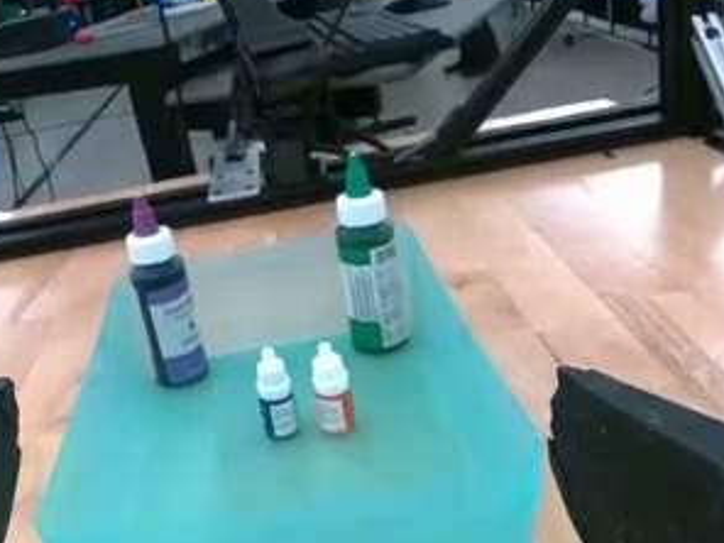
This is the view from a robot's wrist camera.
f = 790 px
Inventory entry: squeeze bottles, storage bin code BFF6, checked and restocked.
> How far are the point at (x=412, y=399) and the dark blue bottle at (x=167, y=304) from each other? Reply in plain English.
Just about 0.150 m.
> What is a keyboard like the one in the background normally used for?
It is normally used for typing text and commands into a computer.
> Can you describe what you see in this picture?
Four bottles of different colours stand on a translucent teal surface on a wooden tabletop, with black gripper fingers at the edges and a black frame and desk equipment behind.
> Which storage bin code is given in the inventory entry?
Bin code BFF6.
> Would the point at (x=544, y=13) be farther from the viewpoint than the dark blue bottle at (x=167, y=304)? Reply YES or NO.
YES
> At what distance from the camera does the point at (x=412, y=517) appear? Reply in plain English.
I'd estimate 0.278 m.
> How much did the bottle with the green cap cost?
I can't tell its price from the photo.
